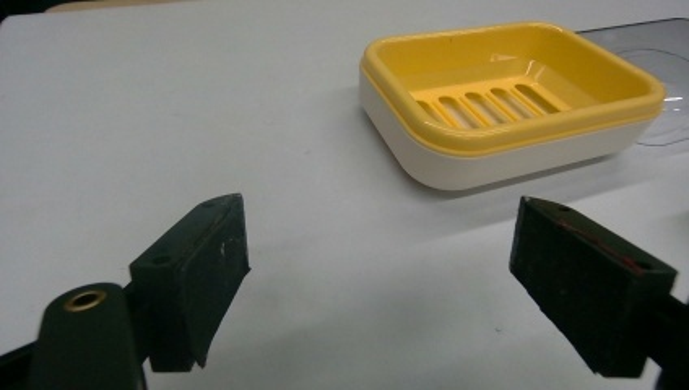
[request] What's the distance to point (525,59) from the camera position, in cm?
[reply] Approximately 31.7 centimetres.
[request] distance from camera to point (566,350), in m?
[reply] The camera is 0.178 metres from point (566,350).
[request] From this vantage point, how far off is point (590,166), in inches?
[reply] Roughly 10.5 inches from the viewpoint.
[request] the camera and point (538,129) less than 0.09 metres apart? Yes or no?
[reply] no
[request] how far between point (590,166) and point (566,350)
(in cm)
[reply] My estimate is 15.4 centimetres.
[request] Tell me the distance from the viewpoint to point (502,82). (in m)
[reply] Depth: 0.315 metres.
